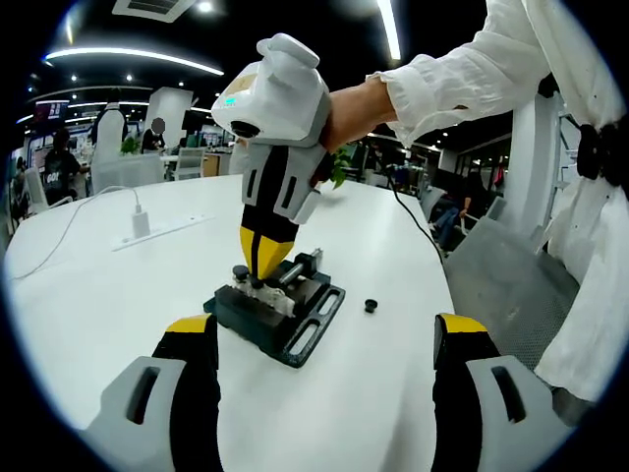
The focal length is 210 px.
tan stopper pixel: Not found
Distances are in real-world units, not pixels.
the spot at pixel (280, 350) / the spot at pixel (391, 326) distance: 152 mm
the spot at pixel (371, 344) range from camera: 215 mm
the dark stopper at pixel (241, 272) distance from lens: 202 mm
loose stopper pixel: (371, 306)
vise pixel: (280, 315)
